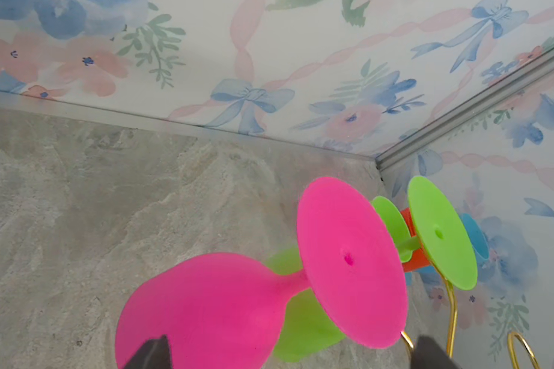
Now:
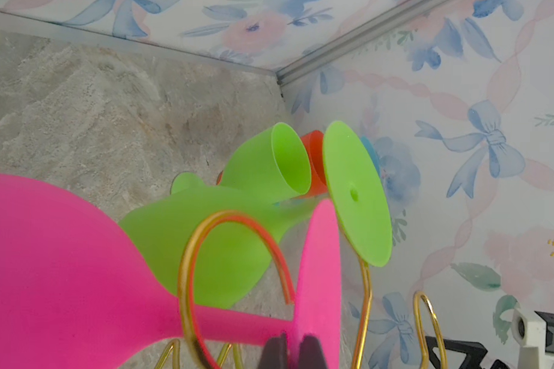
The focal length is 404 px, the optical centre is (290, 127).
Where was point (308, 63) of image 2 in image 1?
[405, 148]
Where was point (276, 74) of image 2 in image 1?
[375, 159]
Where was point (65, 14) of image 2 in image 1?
[207, 118]
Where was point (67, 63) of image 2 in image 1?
[208, 155]
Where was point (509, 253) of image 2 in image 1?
out of view
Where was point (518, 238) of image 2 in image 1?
out of view
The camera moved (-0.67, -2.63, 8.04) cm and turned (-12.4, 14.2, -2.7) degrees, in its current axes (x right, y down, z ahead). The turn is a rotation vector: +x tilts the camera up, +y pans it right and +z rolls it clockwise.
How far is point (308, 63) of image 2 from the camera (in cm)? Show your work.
In image 1: (405, 148)
Lens distortion: small
With the camera's turn undone = (405, 148) rotated by (12.4, -14.2, 2.7) degrees = (303, 63)
Parallax in x = 303 - 308 = -5 px, too small to triangulate
Depth by eye ≈ 92.8 cm
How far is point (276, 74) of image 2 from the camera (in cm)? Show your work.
In image 1: (375, 159)
Lens distortion: small
With the camera's turn undone = (375, 159) rotated by (12.4, -14.2, 2.7) degrees = (274, 73)
Parallax in x = 274 - 276 = -2 px, too small to triangulate
Depth by eye ≈ 95.9 cm
